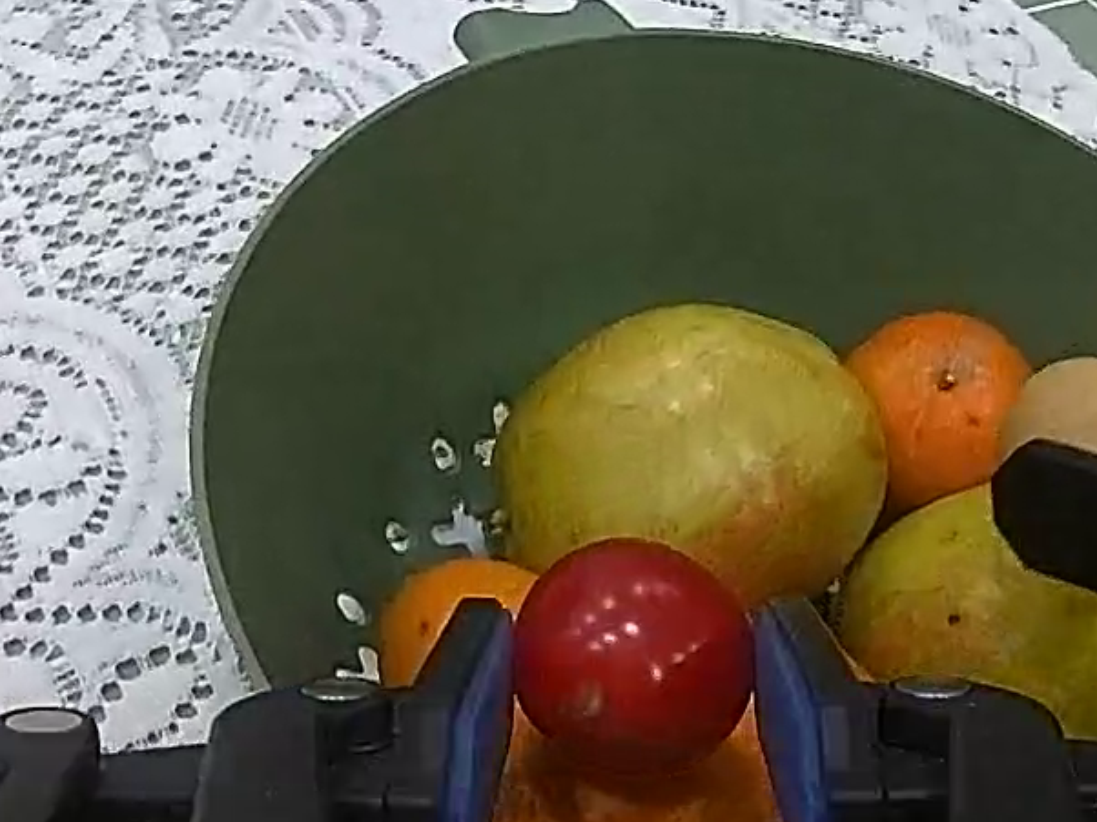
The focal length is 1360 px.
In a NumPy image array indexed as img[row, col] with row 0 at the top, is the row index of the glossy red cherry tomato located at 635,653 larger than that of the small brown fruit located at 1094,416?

yes

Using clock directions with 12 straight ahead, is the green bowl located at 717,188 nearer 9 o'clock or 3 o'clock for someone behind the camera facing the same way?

3 o'clock

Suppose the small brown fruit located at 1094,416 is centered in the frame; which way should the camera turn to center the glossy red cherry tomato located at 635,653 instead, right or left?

left

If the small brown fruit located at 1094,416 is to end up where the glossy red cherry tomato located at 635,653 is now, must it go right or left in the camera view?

left

